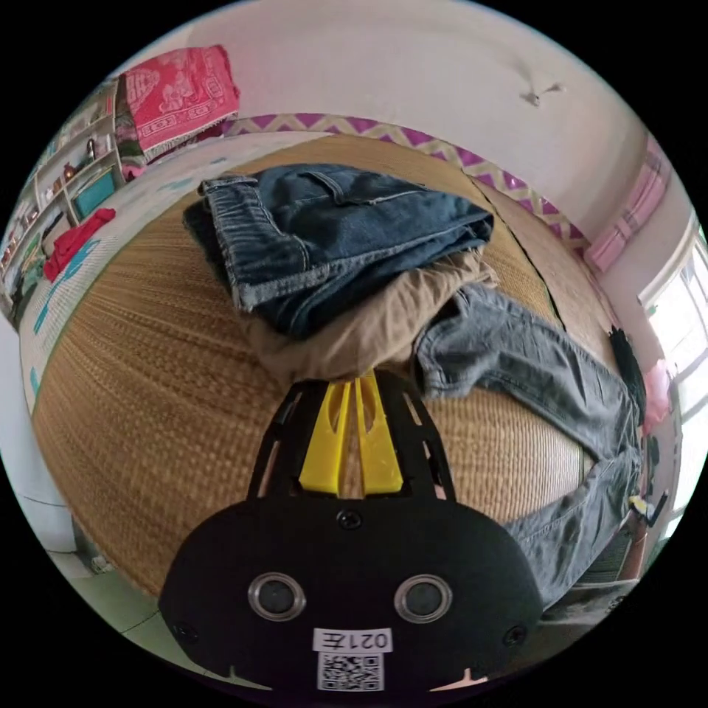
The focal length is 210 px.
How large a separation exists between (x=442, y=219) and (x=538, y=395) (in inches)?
12.13

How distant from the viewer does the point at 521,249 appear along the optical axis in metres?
0.539

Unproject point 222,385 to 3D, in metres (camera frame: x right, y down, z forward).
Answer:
(-0.142, 0.026, 0.195)

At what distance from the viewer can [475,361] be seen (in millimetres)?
233

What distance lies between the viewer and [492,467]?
20.2cm

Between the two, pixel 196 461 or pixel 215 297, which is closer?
pixel 196 461

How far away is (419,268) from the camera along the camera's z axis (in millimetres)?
237

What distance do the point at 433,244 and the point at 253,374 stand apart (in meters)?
0.279

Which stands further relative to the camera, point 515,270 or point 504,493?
point 515,270

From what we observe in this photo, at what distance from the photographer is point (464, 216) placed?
10.87 inches

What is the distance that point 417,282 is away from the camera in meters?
0.214

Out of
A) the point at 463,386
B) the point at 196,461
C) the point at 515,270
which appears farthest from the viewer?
the point at 515,270

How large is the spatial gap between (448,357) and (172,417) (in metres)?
0.323

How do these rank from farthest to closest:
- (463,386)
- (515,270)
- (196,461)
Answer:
1. (515,270)
2. (463,386)
3. (196,461)

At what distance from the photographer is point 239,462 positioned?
166mm

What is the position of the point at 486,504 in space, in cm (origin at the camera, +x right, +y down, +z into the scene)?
(15.4, 16.8, 18.1)

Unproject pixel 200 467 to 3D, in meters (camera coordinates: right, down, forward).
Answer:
(-0.152, 0.105, 0.156)

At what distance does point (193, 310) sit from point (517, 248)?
2.902ft

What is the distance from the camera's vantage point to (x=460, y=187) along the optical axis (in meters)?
0.751

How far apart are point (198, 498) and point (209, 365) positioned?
143mm

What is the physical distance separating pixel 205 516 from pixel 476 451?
11.79 inches

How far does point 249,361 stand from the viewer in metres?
0.211
